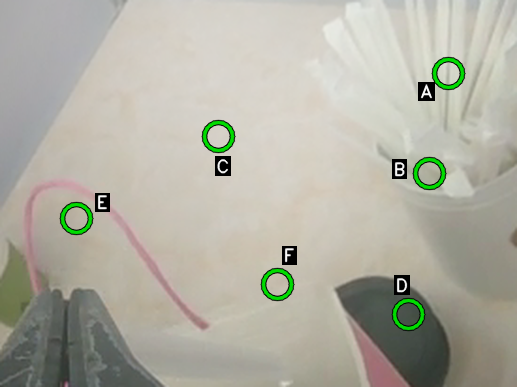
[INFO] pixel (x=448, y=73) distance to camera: 55.3 centimetres
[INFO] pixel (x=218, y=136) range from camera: 84.5 centimetres
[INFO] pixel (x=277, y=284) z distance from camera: 72.8 centimetres
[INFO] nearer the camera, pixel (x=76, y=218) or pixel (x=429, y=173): Pixel (x=429, y=173)
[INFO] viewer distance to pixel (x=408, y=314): 61.7 centimetres
